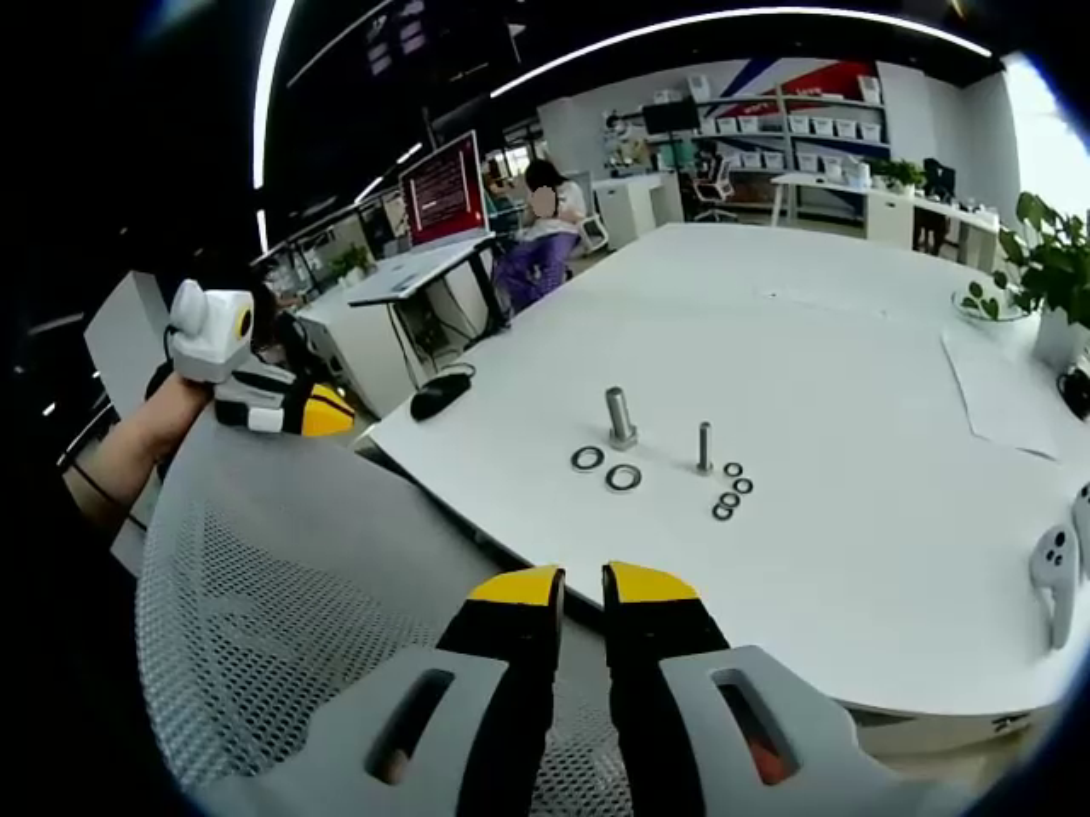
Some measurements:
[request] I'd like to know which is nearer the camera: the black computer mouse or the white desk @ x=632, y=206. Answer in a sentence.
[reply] That would be the black computer mouse.
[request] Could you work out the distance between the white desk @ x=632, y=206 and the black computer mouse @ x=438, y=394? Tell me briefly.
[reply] Approximately 136.4 in.
